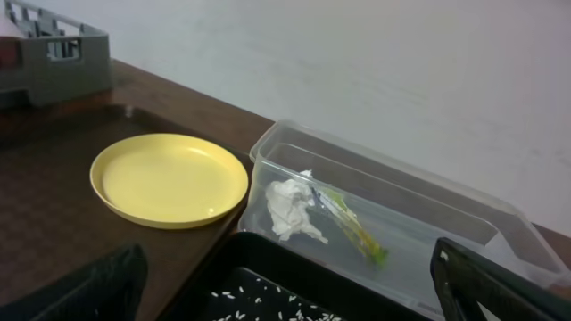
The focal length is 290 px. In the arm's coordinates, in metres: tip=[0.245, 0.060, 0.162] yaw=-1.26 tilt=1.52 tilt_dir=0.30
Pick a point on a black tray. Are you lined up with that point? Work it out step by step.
Black tray: at (252, 264)
Going straight down, the gripper lands: below the image
Offset right in the image ≈ 0.006 m
Offset up in the image ≈ 0.138 m
Image right, in the arm's axes = (cos(yaw), sin(yaw)) = (cos(-1.26), sin(-1.26)) = (0.306, -0.952)
Image up, in the arm's axes = (-sin(yaw), cos(yaw)) = (0.952, 0.306)
Move = offset right × image right + offset up × image up = 0.006 × (0.306, -0.952) + 0.138 × (0.952, 0.306) = (0.133, 0.037) m
New position = tip + move = (0.245, 0.060) + (0.133, 0.037) = (0.378, 0.097) m
Distance to move = √(0.133² + 0.037²) = 0.138 m
Lined up (within 0.02 m)? 0.138 ≥ 0.02, so no
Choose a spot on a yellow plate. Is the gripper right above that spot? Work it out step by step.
Yellow plate: at (169, 179)
Going straight down, the gripper lands: below the image
Offset right in the image ≈ -0.114 m
Offset up in the image ≈ 0.248 m
Image right, in the arm's axes = (cos(yaw), sin(yaw)) = (cos(-1.26), sin(-1.26)) = (0.306, -0.952)
Image up, in the arm's axes = (-sin(yaw), cos(yaw)) = (0.952, 0.306)
Move = offset right × image right + offset up × image up = -0.114 × (0.306, -0.952) + 0.248 × (0.952, 0.306) = (0.201, 0.184) m
New position = tip + move = (0.245, 0.060) + (0.201, 0.184) = (0.446, 0.244) m
Distance to move = √(0.201² + 0.184²) = 0.273 m
Lined up (within 0.02 m)? 0.273 ≥ 0.02, so no
